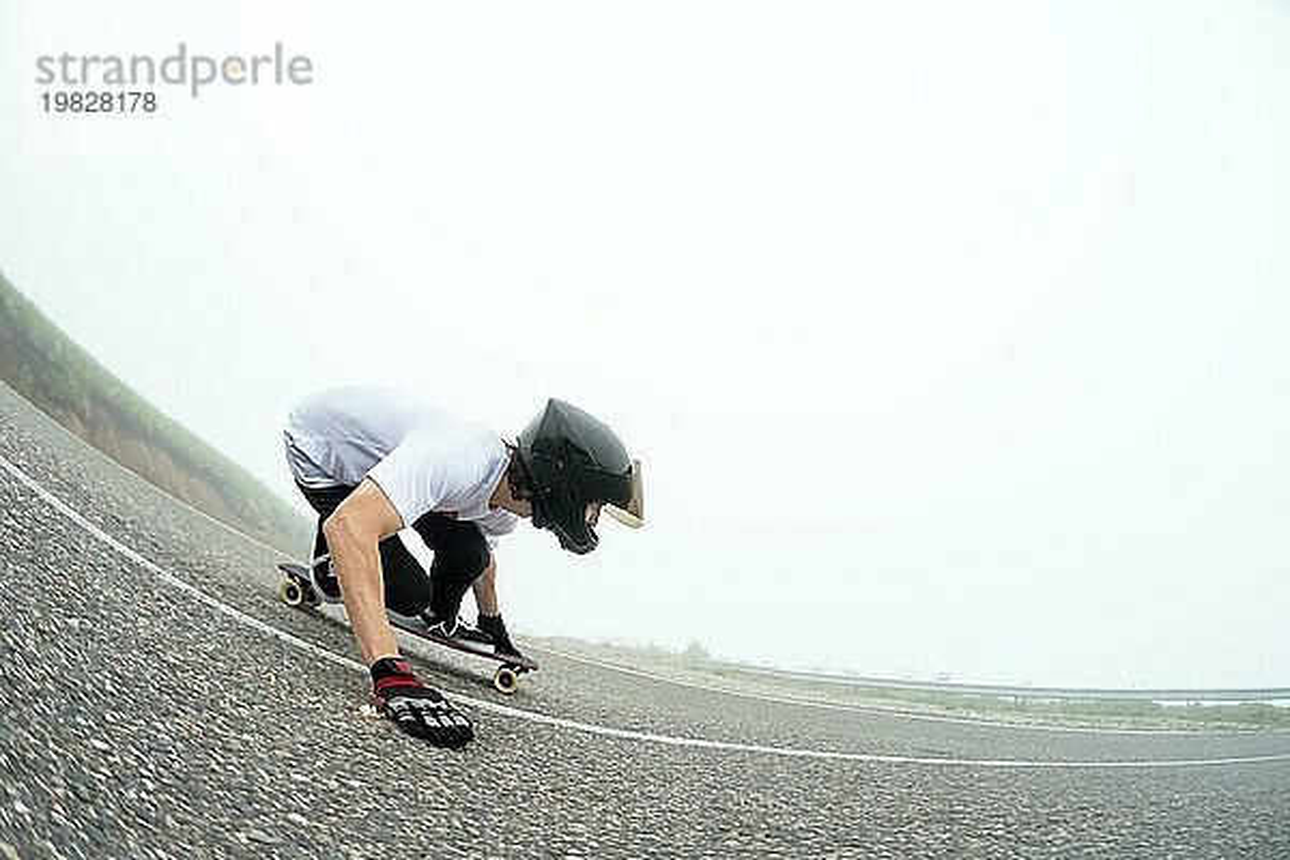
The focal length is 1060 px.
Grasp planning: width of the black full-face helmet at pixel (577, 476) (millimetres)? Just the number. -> 221
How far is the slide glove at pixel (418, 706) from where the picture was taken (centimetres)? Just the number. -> 174.9
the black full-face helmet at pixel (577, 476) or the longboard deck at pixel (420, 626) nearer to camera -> black full-face helmet
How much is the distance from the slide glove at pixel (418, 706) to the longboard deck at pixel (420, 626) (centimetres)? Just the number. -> 93.1
